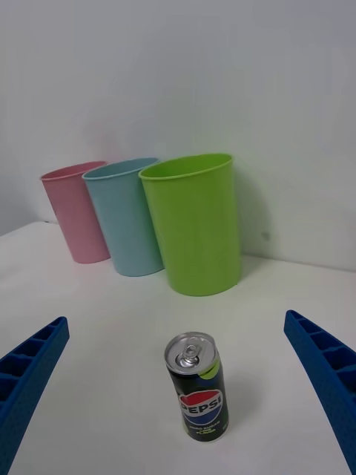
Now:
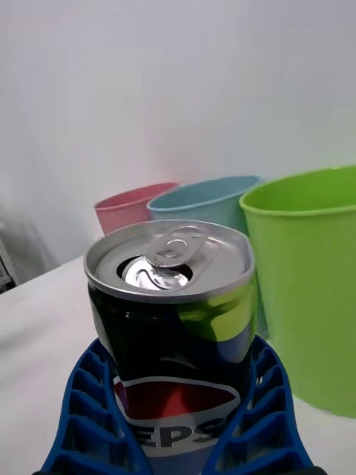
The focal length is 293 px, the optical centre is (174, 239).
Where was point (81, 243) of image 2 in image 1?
[23, 214]
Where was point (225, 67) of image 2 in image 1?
[135, 81]
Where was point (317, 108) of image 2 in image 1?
[190, 116]
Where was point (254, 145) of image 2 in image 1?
[156, 136]
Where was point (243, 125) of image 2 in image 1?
[149, 122]
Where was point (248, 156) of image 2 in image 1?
[153, 144]
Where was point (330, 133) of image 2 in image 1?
[198, 132]
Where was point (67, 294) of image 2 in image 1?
[16, 253]
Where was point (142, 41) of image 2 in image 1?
[75, 50]
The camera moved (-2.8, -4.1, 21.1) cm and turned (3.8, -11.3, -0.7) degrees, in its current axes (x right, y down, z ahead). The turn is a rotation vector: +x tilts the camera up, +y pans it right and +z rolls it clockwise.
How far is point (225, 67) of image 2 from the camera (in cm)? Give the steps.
Same point in image 1: (135, 81)
Lens distortion: small
Corrected for the turn = (135, 81) rotated by (-3.8, 11.3, 0.7) degrees = (195, 106)
Parallax in y = 106 - 67 = 39 px
Pixels from centre = 106 - 239 = -133 px
Depth = (focal length · move down - pixels from centre · move ahead) / parallax = (293 · (-4.1) - (-133) · 21.1) / 39 = (-1201.3 - (-2806.3)) / 39 = 1605 / 39 = 41.2 cm
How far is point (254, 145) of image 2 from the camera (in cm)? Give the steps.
Same point in image 1: (156, 136)
Lens distortion: small
Corrected for the turn = (156, 136) rotated by (-3.8, 11.3, 0.7) degrees = (215, 157)
Parallax in x = 215 - 254 = -39 px
Pixels from centre = 215 - 174 = 41 px
Depth = (focal length · move right - pixels from centre · move ahead) / parallax = (293 · (-2.8) - 41 · 21.1) / (-39) = (-820.4 - 865.1) / (-39) = -1685.5 / (-39) = 43.2 cm
